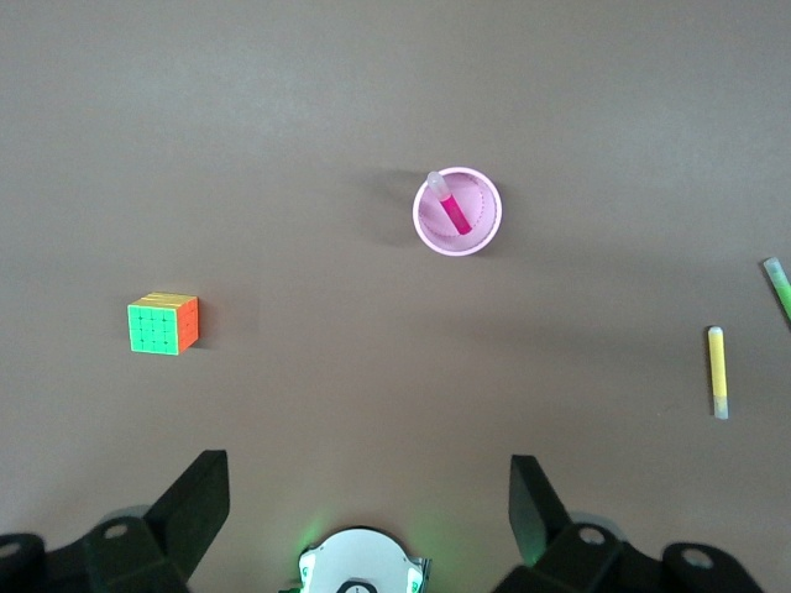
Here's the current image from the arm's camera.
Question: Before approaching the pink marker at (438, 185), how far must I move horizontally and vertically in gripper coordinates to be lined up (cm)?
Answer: 4.8 cm to the right, then 14.8 cm up.

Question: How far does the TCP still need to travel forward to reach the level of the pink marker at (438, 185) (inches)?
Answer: Approximately 12.6 in.

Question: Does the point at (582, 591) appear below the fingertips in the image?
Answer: Yes.

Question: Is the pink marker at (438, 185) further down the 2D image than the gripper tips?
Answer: No.

